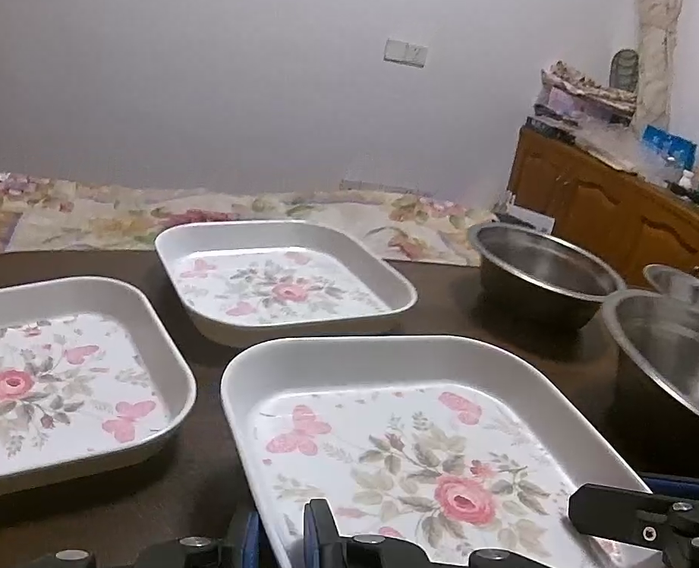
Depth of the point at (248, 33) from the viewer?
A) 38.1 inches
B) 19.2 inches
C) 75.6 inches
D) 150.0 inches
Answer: C
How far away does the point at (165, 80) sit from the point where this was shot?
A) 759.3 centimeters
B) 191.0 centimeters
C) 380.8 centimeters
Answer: B
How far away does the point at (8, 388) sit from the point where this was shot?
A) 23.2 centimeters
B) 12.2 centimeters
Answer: A
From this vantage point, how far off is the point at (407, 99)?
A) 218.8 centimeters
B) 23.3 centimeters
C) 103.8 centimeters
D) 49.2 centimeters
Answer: A
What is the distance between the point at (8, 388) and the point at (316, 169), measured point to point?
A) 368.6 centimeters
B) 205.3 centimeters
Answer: B
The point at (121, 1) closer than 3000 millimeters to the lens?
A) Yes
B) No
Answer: A
